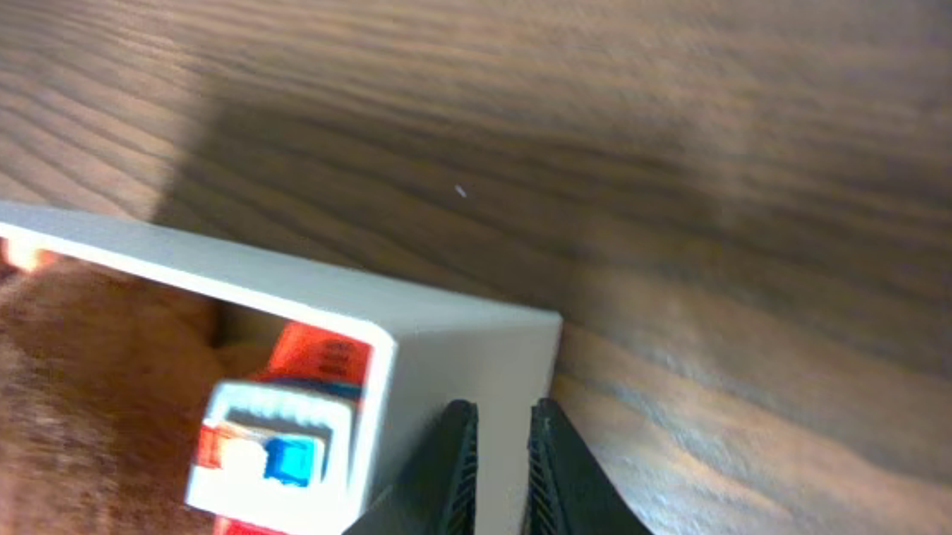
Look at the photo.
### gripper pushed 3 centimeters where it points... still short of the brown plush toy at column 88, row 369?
Yes.

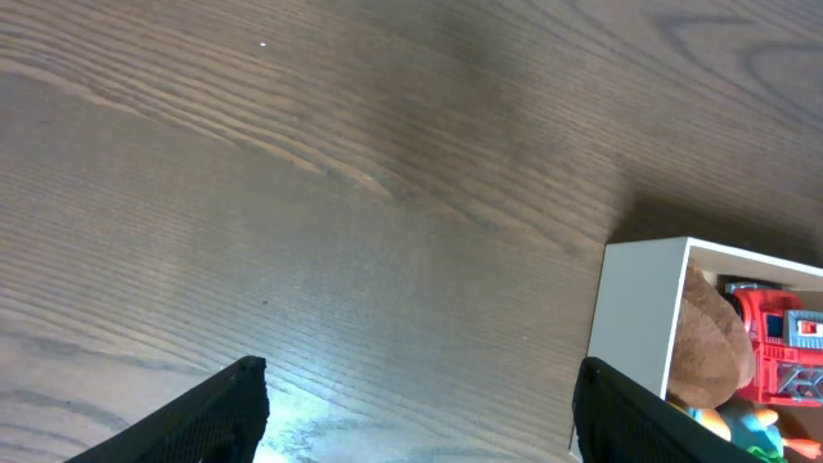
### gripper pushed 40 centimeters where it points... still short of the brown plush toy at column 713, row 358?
No.

